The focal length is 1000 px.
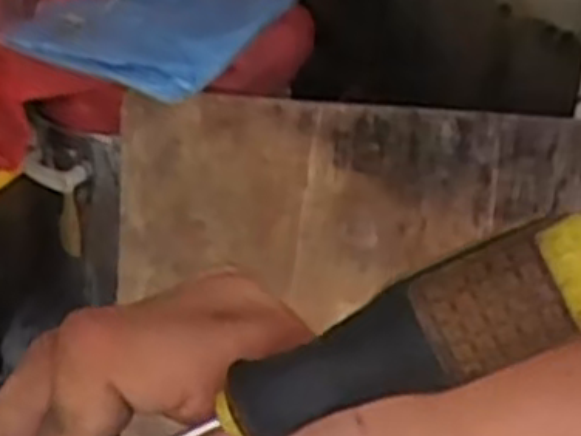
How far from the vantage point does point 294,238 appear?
105.6 cm

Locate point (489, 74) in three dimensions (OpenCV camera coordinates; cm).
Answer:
(23.6, -17.0, 123.3)

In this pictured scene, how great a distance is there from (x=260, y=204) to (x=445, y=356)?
33.76 inches

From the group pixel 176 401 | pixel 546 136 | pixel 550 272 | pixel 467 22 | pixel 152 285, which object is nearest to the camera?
pixel 550 272

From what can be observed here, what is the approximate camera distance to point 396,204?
3.406 ft

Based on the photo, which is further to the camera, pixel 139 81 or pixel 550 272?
pixel 139 81

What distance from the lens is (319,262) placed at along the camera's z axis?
1.057 metres

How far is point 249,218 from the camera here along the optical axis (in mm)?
1057

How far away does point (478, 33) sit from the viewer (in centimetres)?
123.4

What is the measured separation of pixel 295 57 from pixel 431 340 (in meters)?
1.064

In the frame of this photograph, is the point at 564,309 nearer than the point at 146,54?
Yes

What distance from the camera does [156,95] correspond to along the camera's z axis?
106.2 centimetres

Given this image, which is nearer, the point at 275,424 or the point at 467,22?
the point at 275,424

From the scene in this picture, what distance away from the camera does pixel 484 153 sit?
1.000 meters

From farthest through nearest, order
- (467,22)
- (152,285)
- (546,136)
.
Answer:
(467,22), (152,285), (546,136)

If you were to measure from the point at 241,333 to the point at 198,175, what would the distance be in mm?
843

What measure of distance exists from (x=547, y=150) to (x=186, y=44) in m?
0.403

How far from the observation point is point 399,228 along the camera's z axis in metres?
1.043

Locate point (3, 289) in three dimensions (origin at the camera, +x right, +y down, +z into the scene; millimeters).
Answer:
(-447, 111, 1520)

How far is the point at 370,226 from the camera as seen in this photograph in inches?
41.32

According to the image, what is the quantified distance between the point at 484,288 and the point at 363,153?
2.767 feet

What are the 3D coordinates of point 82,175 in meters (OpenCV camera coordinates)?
(-0.249, -0.051, 1.181)

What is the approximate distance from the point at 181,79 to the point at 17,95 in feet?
0.685
